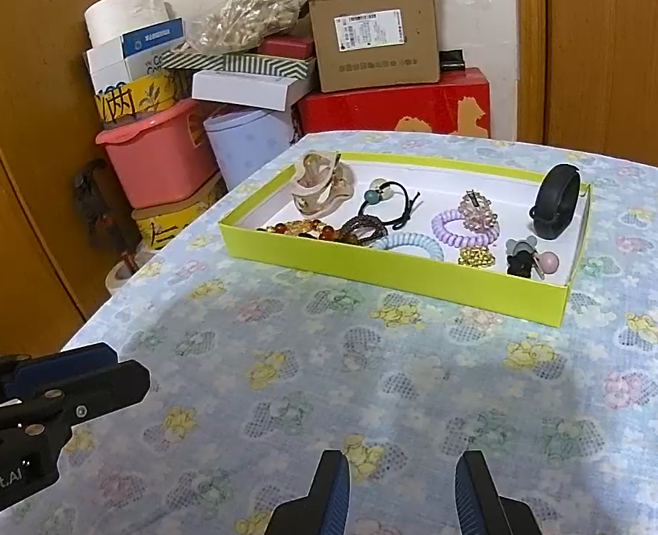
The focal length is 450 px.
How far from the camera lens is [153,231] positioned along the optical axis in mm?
987

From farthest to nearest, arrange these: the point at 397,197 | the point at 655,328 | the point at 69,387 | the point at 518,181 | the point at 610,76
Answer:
the point at 610,76, the point at 397,197, the point at 518,181, the point at 655,328, the point at 69,387

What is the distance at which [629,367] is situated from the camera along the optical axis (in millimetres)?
212

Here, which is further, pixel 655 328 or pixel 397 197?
pixel 397 197

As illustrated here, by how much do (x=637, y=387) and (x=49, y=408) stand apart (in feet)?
0.917

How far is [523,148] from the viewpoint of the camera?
0.472 meters

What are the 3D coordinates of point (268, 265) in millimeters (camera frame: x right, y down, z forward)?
(-49, -3, 365)

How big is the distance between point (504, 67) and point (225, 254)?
871mm

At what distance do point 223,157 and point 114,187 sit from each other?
0.276 metres

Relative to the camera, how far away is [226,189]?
106.7cm

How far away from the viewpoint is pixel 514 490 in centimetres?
17.4

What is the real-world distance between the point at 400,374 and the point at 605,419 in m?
0.117

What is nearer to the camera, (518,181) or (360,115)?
(518,181)

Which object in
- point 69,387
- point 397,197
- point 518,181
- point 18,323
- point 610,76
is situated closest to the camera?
point 69,387

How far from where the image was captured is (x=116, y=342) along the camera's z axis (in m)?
0.330

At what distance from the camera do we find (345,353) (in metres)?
0.267

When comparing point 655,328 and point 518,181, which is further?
point 518,181

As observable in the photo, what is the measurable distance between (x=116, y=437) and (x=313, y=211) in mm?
246

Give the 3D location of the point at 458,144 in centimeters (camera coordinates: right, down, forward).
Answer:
(14.6, -14.9, 50.4)

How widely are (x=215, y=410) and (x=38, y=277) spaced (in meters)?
0.743

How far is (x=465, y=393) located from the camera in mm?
225

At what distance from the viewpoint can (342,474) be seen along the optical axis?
0.342 ft

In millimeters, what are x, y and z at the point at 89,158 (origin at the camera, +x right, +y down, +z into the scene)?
(-542, -265, 896)
